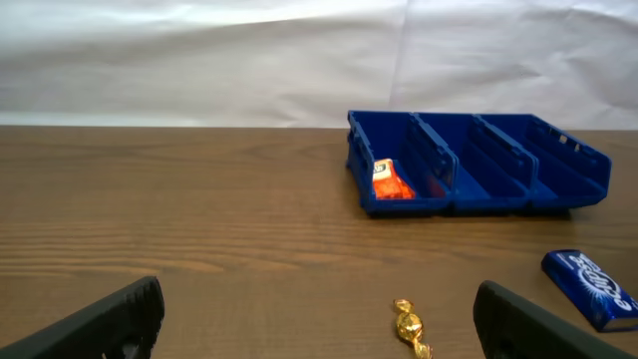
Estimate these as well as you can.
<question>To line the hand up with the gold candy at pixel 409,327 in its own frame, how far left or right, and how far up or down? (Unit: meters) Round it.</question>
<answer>right 0.07 and down 0.15</answer>
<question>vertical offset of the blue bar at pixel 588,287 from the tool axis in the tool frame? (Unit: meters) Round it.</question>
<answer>down 0.14</answer>
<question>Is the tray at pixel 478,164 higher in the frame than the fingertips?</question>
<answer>yes</answer>
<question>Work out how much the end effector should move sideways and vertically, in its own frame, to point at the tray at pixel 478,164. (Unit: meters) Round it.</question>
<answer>right 0.21 and down 0.11</answer>
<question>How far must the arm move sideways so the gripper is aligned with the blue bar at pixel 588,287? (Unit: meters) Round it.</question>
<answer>right 0.24</answer>
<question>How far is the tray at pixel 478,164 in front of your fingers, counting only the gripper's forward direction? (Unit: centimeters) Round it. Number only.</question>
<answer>36</answer>
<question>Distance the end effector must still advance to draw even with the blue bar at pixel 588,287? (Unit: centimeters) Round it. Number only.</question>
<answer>16</answer>
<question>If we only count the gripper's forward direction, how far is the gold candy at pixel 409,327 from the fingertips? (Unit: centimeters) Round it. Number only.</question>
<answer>11</answer>
